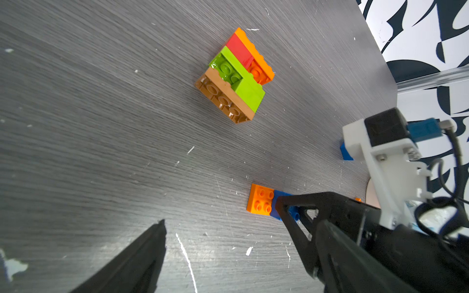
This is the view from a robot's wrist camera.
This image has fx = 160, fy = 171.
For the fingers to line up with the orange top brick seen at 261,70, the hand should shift 2.8 centimeters to the right.
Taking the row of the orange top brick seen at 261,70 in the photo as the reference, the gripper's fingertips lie below it.
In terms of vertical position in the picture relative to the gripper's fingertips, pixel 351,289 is further down.
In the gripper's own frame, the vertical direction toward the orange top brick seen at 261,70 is up.
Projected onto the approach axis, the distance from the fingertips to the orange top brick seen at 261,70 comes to 14.7 centimeters.
